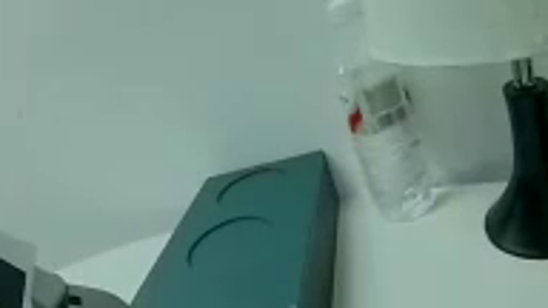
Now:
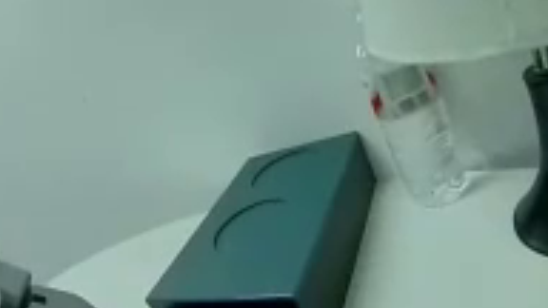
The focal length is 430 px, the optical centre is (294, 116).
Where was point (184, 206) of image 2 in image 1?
[135, 229]
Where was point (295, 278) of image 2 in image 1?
[294, 284]
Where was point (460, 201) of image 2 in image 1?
[428, 214]
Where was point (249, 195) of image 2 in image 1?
[218, 212]
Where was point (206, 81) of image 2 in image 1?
[165, 96]
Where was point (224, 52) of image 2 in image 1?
[187, 67]
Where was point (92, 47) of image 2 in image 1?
[37, 56]
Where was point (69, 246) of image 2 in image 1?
out of view
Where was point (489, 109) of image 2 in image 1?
[452, 129]
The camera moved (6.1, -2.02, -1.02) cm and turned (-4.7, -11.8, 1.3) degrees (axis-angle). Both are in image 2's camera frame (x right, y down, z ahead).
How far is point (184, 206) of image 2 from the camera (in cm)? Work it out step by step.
In image 1: (135, 229)
Lens distortion: too large to triangulate
Estimated depth ≈ 68.5 cm
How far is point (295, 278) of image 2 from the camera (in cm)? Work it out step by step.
In image 1: (294, 284)
Lens distortion: too large to triangulate
Estimated depth ≈ 29.9 cm
